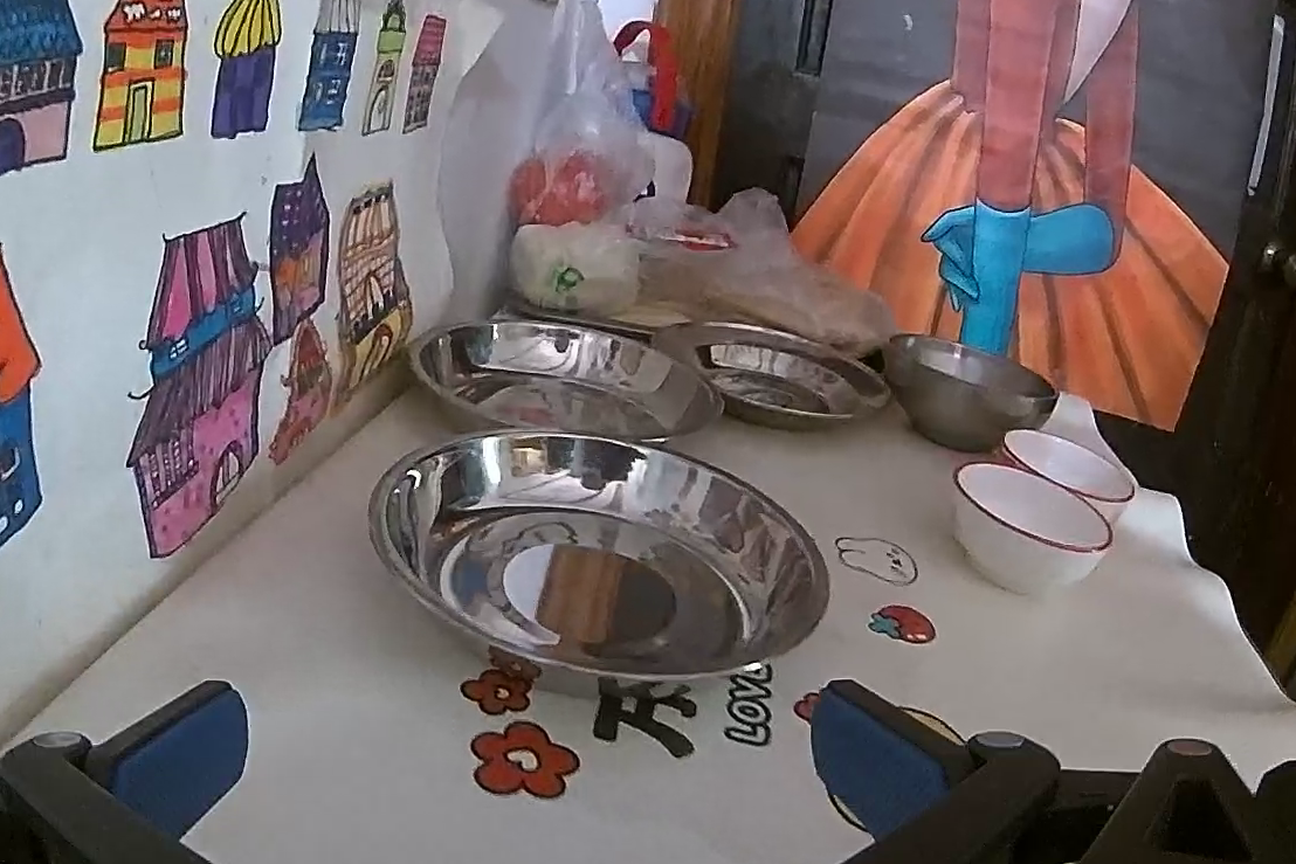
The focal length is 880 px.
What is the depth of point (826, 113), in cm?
91.5
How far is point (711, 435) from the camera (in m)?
0.492
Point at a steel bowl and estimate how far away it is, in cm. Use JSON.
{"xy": [600, 561], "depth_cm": 34.8}
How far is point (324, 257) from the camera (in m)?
0.360
